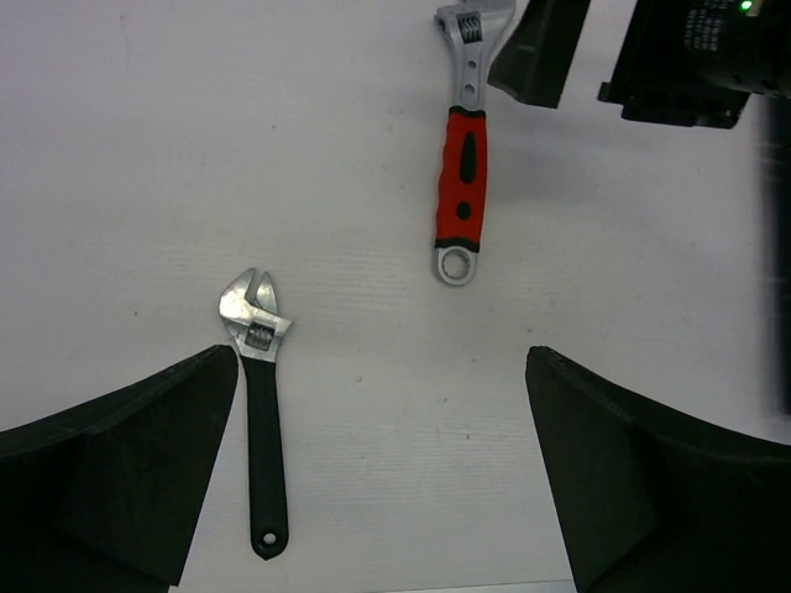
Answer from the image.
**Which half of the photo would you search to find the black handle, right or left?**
left

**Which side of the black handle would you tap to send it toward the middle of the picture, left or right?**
left

